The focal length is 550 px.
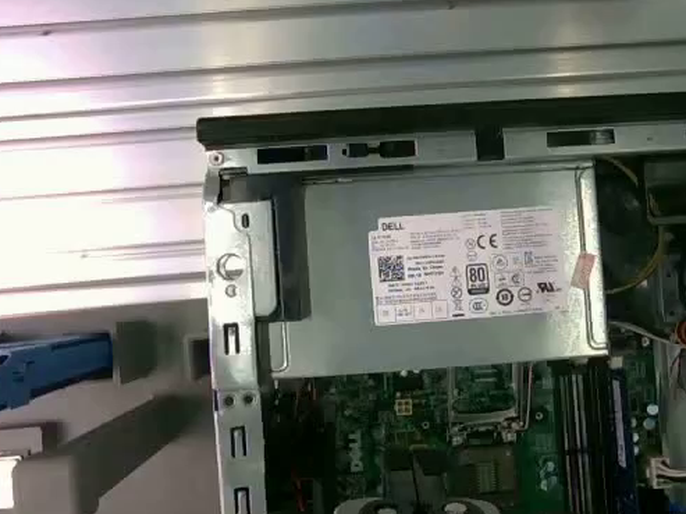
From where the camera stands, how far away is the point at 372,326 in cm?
21.8

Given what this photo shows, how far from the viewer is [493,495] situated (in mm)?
350

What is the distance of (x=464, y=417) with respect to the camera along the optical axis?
350mm

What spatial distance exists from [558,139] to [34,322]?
35.0 cm

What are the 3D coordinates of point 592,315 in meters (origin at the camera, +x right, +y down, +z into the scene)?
(0.100, 0.023, 0.215)

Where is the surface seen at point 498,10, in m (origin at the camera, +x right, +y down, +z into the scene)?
(0.111, -0.175, 0.386)

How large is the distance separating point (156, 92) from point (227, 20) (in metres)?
0.071

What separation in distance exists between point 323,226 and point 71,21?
0.975 feet

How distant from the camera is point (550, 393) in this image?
0.351m

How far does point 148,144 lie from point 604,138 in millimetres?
300

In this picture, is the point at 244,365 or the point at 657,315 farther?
the point at 657,315

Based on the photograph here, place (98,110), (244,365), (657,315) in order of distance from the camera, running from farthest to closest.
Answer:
(98,110) > (657,315) > (244,365)

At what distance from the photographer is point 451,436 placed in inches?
13.78

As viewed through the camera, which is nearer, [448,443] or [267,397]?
[267,397]

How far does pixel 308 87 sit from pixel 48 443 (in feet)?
0.961

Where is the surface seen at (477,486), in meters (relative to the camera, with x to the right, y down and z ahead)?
(0.087, 0.148, 0.349)

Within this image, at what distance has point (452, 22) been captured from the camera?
1.268 feet

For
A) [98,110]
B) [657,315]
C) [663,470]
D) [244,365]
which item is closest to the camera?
[244,365]

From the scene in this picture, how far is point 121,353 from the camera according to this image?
1.122ft

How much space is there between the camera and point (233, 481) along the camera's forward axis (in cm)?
20.3

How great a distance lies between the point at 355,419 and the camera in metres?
0.355

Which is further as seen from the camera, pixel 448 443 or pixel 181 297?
pixel 181 297

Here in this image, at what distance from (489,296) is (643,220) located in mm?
210
